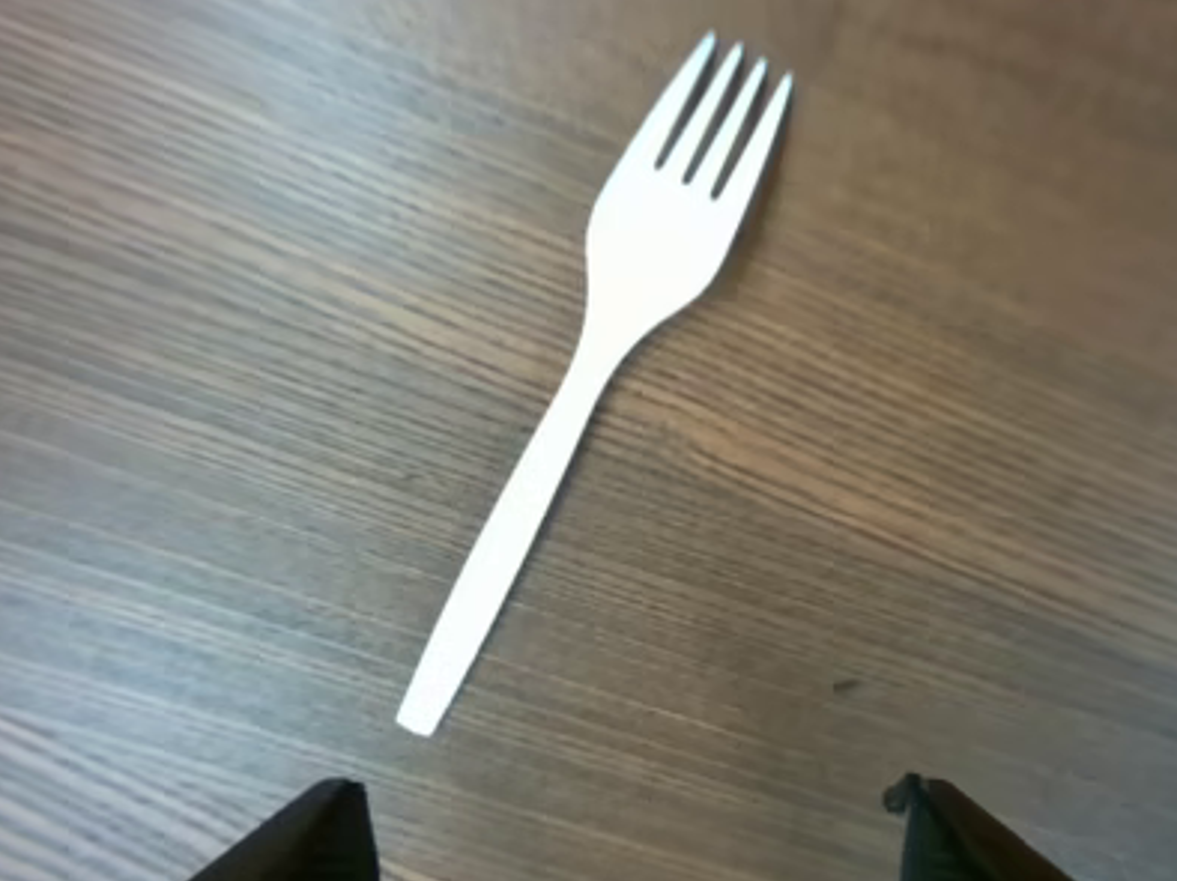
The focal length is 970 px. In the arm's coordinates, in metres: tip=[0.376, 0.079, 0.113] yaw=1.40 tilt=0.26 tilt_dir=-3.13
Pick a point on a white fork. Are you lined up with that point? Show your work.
White fork: at (664, 216)
Spot straight below the gripper: (668, 520)
Offset right in the image: about -0.001 m
Offset up in the image: about 0.066 m
Image right, in the arm's axes = (cos(yaw), sin(yaw)) = (cos(1.40), sin(1.40)) = (0.170, 0.985)
Image up, in the arm's axes = (-sin(yaw), cos(yaw)) = (-0.985, 0.170)
Move = offset right * image right + offset up * image up = -0.001 * (0.170, 0.985) + 0.066 * (-0.985, 0.170) = (-0.065, 0.010) m
Goal = tip + move = (0.376, 0.079) + (-0.065, 0.010) = (0.311, 0.089) m
Distance to move = sqrt((-0.065)^2 + 0.010^2) = 0.066 m
Lined up (within 0.02 m)? 0.066 >= 0.02, so no
